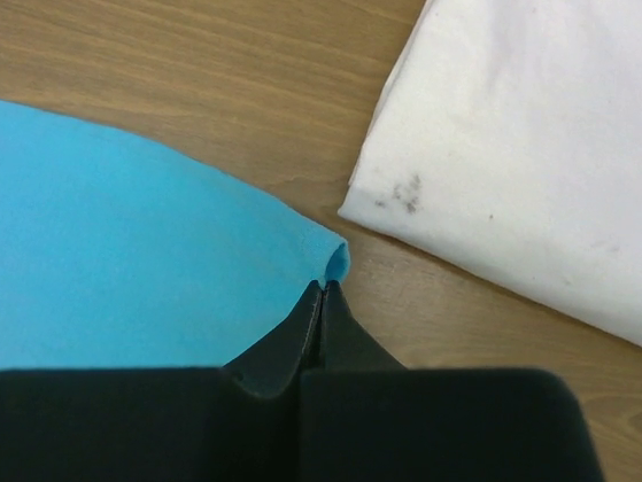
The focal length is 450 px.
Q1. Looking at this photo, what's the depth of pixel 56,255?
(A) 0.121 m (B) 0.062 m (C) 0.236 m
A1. (C) 0.236 m

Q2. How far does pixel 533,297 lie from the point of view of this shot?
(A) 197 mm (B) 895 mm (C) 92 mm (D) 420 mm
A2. (A) 197 mm

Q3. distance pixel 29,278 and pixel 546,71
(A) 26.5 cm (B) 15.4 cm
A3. (A) 26.5 cm

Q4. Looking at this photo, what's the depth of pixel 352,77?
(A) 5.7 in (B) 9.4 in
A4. (B) 9.4 in

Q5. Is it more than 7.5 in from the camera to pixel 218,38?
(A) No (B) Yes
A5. (B) Yes

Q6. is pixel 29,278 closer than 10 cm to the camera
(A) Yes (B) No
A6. (B) No

